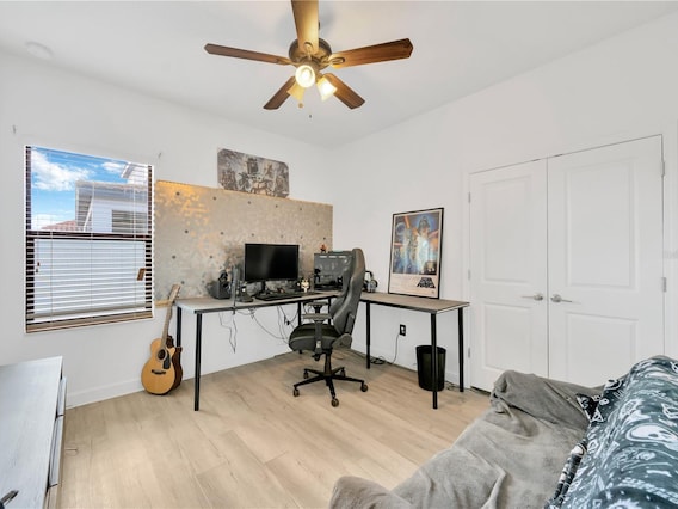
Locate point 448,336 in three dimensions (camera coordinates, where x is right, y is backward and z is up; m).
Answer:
(1.09, -3.04, -0.82)

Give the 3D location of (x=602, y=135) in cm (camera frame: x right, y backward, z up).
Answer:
(188, -223, 85)

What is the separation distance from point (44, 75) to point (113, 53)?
649mm

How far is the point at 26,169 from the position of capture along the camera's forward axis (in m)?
2.13

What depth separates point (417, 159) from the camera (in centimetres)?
330

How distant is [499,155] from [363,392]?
8.08ft

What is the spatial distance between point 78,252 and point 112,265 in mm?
263

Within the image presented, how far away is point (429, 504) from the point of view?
93cm

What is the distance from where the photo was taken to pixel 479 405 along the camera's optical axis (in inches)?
101

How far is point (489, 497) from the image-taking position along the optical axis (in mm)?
953

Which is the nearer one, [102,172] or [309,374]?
[102,172]

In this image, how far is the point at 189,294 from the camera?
9.52ft

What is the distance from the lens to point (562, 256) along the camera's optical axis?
93.9 inches

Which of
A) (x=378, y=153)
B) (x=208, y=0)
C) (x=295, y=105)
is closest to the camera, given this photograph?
(x=208, y=0)

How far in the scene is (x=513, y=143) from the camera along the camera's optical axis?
2640mm

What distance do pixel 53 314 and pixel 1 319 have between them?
0.92ft

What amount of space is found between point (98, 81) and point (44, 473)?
2.93 metres

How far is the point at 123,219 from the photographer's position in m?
2.55

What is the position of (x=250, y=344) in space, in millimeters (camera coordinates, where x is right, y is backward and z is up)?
(-1040, -3360, -1042)

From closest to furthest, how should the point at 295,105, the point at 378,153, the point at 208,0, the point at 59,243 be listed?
the point at 208,0 → the point at 59,243 → the point at 295,105 → the point at 378,153

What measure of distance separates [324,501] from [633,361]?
7.25 feet

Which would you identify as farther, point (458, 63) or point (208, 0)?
point (458, 63)

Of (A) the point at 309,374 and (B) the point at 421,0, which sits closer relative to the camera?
(B) the point at 421,0
